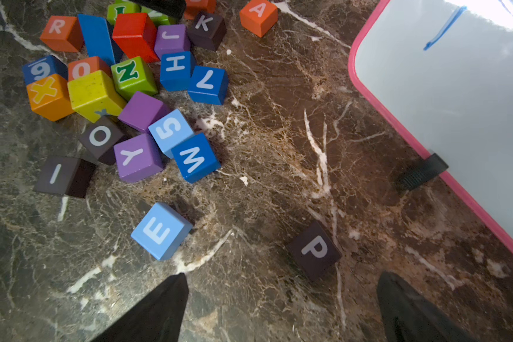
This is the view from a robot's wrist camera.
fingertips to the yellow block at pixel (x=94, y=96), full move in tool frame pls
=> 15.5 cm to the left, 6.8 cm up, 11.0 cm forward
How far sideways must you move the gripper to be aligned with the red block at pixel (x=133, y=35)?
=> 13.7 cm to the left
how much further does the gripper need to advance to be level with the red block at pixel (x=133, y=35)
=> Around 15.4 cm
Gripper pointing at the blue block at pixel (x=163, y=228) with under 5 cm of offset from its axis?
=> No
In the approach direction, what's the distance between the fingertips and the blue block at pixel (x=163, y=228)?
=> Around 5.2 cm
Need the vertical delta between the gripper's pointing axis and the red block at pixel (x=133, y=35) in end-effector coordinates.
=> 11.3 cm up
